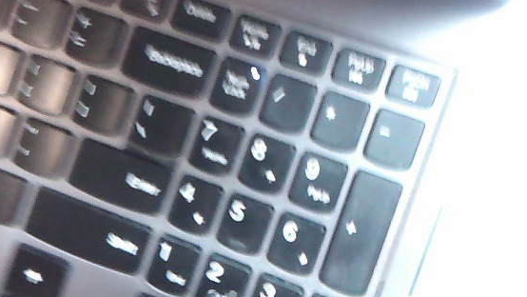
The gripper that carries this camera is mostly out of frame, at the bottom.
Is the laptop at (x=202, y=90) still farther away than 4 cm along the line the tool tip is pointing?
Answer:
yes
